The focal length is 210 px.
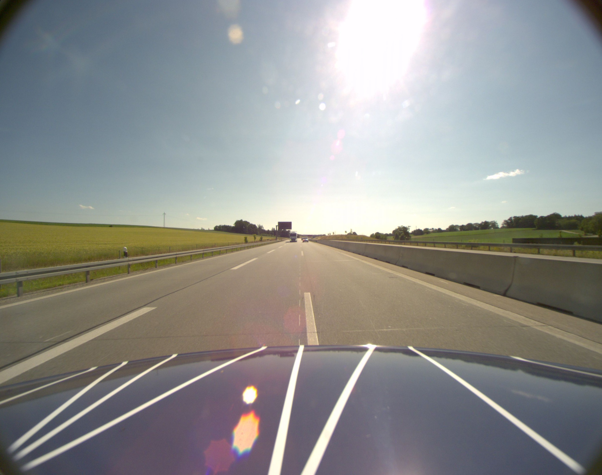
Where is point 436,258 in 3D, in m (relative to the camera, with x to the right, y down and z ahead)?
(5.20, 0.71, 8.16)

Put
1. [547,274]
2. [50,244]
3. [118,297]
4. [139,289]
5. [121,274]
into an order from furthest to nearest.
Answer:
1. [50,244]
2. [121,274]
3. [139,289]
4. [118,297]
5. [547,274]

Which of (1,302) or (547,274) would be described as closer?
(547,274)

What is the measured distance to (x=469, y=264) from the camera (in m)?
6.62

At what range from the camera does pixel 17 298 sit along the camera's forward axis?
7119 mm

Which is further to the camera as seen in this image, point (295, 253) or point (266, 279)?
point (295, 253)

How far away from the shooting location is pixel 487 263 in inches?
236

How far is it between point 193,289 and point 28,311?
3.70 m

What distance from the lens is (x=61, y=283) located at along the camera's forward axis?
30.2 feet

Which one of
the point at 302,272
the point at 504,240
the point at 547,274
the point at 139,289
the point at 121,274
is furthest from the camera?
the point at 504,240

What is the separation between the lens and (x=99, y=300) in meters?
6.13

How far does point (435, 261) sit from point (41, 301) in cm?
1295

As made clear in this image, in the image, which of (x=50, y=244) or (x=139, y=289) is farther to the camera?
(x=50, y=244)

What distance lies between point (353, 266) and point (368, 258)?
4.50m

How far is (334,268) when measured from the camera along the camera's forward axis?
10.8 m

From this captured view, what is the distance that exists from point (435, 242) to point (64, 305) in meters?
32.3

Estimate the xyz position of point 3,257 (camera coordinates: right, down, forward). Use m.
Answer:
(-25.59, 1.48, 18.11)

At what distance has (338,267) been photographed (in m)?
10.9

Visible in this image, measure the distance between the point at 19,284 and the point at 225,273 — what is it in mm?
6180

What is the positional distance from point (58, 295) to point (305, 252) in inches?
698

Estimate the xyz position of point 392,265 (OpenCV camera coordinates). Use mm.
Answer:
(4955, 1435, 11605)

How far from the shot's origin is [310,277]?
28.6ft

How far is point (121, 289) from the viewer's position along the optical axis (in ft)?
24.8
